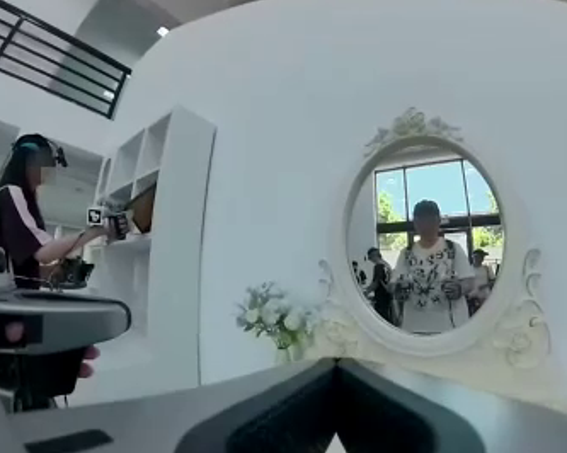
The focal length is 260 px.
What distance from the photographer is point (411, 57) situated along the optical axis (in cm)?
73.6

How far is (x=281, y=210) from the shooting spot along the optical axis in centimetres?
91.1

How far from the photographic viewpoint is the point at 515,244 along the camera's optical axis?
479 mm

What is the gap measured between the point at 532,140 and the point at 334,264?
0.69 meters

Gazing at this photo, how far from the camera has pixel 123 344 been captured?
3.633ft

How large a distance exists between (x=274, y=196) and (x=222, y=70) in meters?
0.97

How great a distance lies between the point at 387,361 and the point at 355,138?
0.69m

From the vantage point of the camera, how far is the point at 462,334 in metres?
0.52

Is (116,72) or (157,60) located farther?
(116,72)

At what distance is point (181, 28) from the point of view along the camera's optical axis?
6.969 feet

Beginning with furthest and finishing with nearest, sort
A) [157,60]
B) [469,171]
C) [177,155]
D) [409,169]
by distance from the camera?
[157,60]
[177,155]
[409,169]
[469,171]

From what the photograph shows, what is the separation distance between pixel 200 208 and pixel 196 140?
12.88 inches

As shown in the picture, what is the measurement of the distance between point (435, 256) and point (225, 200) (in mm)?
840

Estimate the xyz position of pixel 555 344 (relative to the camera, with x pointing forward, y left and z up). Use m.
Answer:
(0.375, -0.640, -0.295)

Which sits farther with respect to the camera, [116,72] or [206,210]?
[116,72]

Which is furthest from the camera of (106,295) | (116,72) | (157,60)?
(116,72)

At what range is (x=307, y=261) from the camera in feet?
2.67

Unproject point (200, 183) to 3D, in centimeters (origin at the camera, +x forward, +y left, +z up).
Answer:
(120.6, 39.3, 20.1)

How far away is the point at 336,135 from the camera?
0.84 meters

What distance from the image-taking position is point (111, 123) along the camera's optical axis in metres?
2.45

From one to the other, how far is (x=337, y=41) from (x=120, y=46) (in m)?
3.90

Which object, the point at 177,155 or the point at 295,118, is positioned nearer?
the point at 295,118

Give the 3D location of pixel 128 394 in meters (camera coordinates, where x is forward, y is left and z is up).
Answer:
(0.854, 0.623, -0.633)
